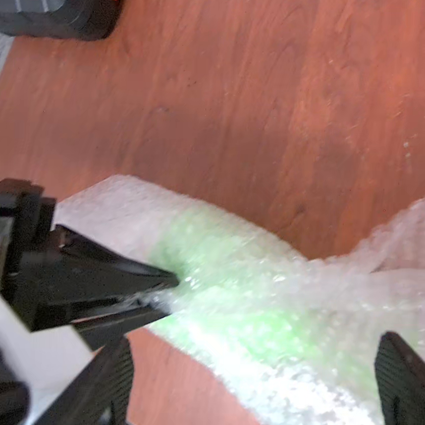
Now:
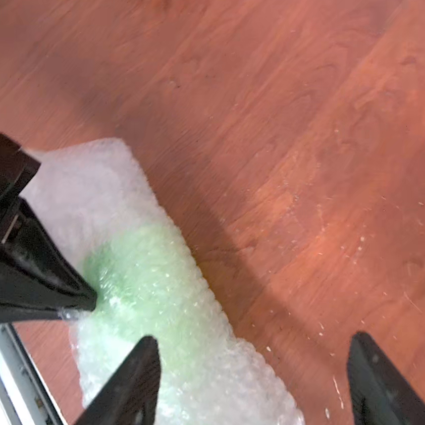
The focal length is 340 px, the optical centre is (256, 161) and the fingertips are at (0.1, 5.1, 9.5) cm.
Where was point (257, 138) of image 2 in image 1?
[259, 111]
